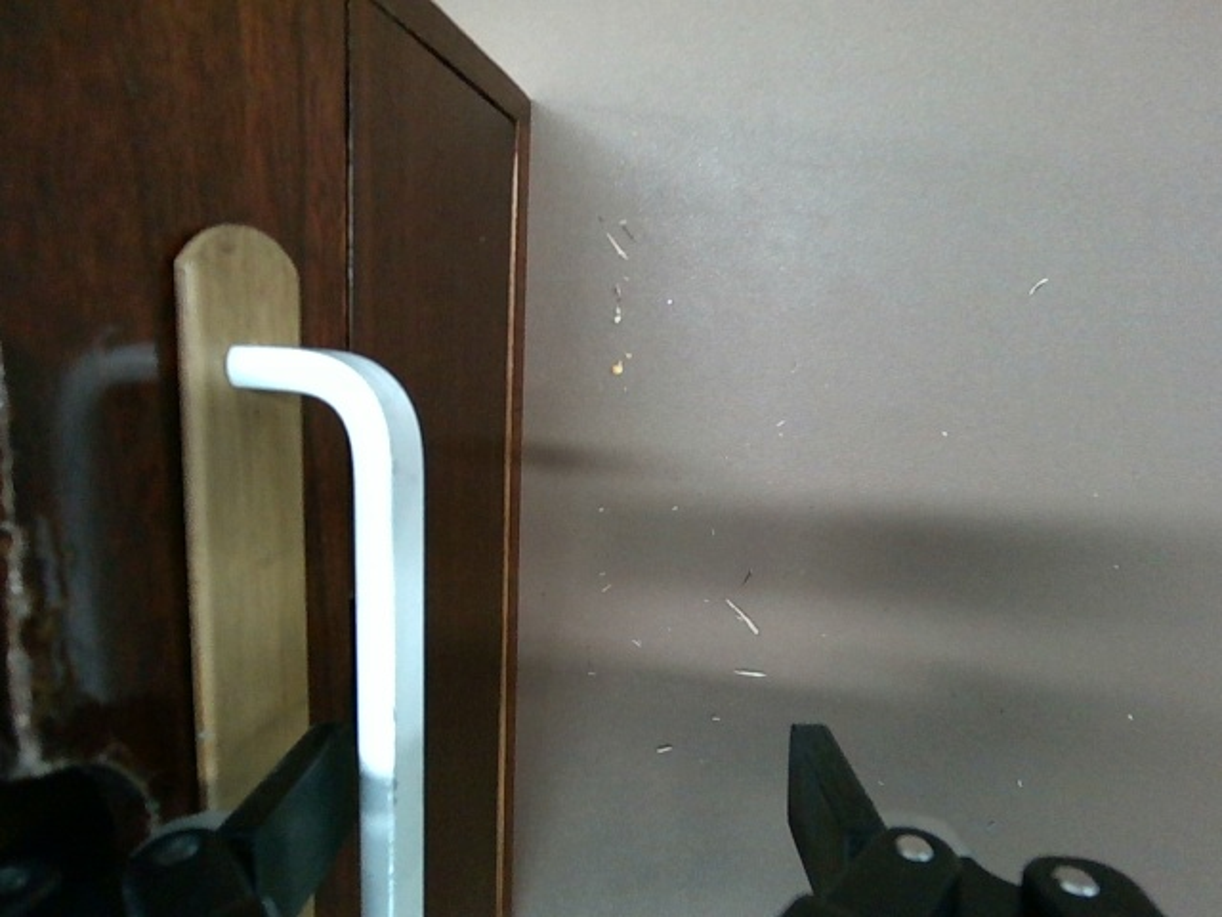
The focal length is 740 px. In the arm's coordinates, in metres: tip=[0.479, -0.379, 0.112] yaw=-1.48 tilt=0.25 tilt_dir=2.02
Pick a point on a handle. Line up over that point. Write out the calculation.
Handle: at (371, 402)
Going straight down, the gripper lands at: (662, 576)
Gap right in the picture ≈ -0.020 m
Gap up in the picture ≈ 0.080 m
Picture right, in the arm's axes = (cos(yaw), sin(yaw)) = (cos(-1.48), sin(-1.48)) = (0.091, -0.996)
Picture up, in the arm's axes = (-sin(yaw), cos(yaw)) = (0.996, 0.091)
Move = gap right × picture right + gap up × picture up = -0.020 × (0.091, -0.996) + 0.080 × (0.996, 0.091) = (0.078, 0.027) m
Target = tip + move = (0.479, -0.379) + (0.078, 0.027) = (0.557, -0.352) m
Length of the move = √(0.078² + 0.027²) = 0.083 m
Lined up before the move (within 0.02 m)? 0.083 ≥ 0.02, so no
